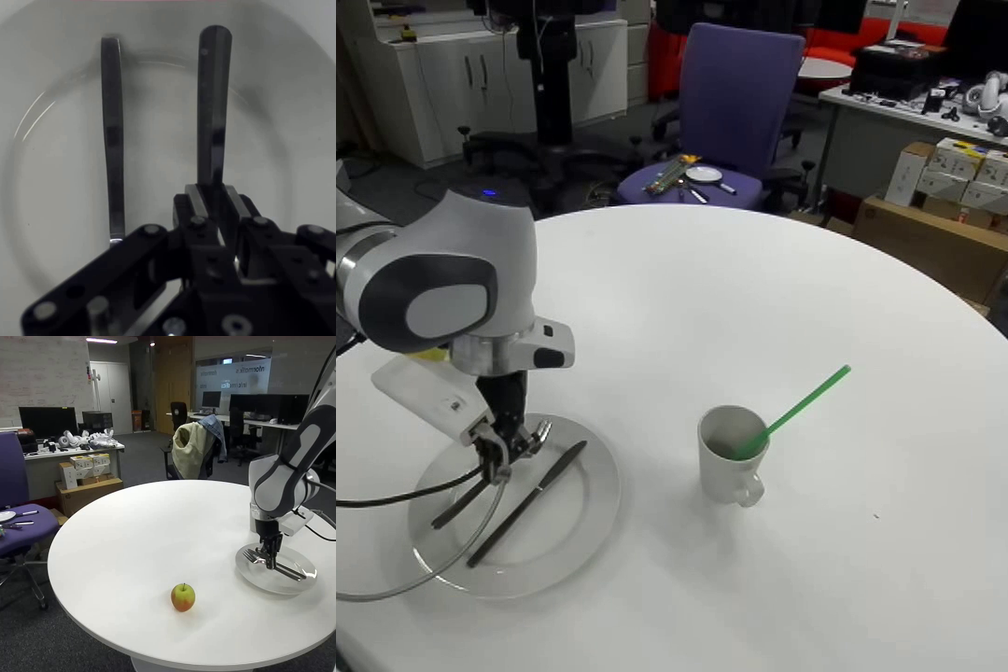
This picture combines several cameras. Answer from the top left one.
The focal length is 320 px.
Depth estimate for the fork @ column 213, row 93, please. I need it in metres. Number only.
0.158
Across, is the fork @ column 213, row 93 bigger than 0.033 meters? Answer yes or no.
No.
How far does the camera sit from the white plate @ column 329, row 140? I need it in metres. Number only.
0.182
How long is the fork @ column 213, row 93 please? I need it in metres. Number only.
0.079
